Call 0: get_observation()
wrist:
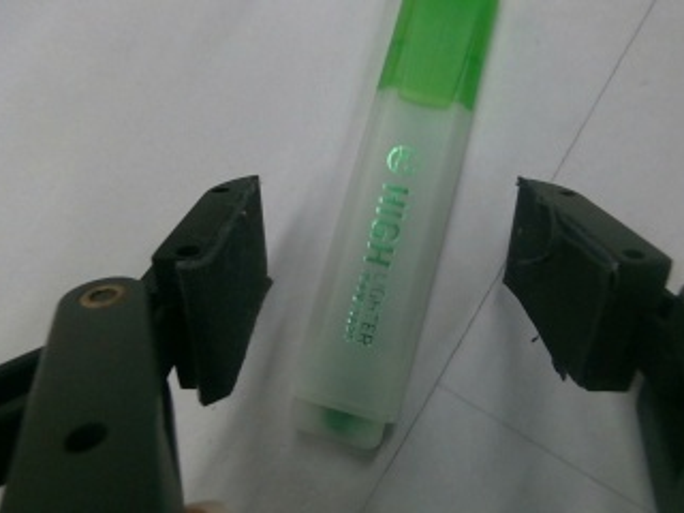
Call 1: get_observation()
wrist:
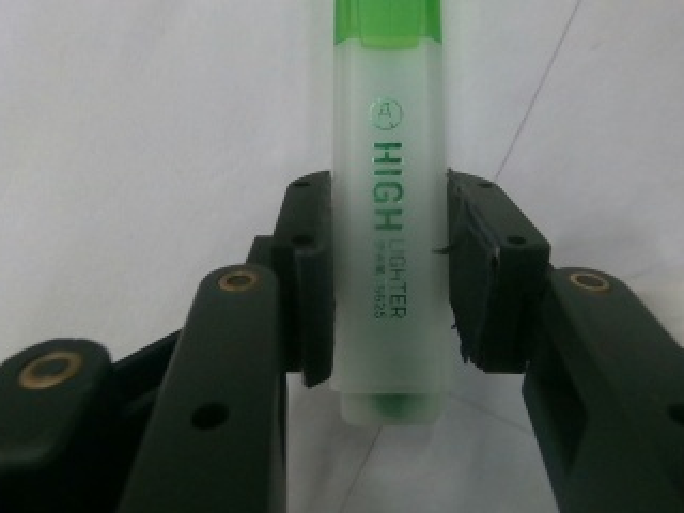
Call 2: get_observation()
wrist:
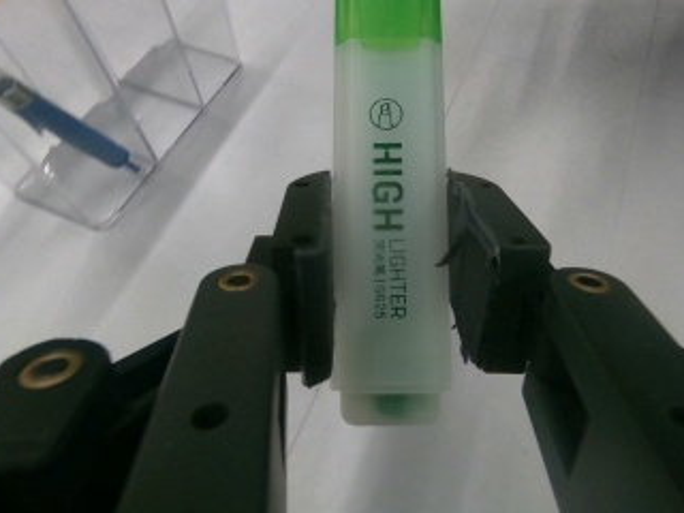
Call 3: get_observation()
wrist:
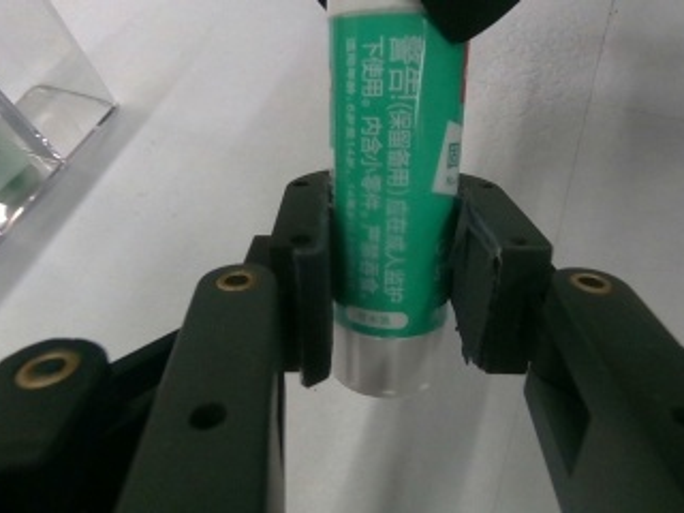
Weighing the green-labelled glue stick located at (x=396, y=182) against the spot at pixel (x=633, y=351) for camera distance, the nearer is the spot at pixel (x=633, y=351).
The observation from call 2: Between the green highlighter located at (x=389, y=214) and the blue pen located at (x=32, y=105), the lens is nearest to the green highlighter.
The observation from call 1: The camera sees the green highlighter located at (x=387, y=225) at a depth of 8.8 cm.
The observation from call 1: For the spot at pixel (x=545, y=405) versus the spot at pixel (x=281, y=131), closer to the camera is the spot at pixel (x=545, y=405).
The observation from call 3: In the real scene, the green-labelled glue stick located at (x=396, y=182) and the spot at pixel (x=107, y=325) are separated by 13.4 cm, point to point.
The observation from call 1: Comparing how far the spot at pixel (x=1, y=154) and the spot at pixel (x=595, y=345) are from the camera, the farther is the spot at pixel (x=1, y=154).
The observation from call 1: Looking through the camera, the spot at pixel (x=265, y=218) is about 11.5 cm away.
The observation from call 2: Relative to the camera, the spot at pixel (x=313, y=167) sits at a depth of 22.8 cm.
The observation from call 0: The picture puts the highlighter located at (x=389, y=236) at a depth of 10.4 cm.
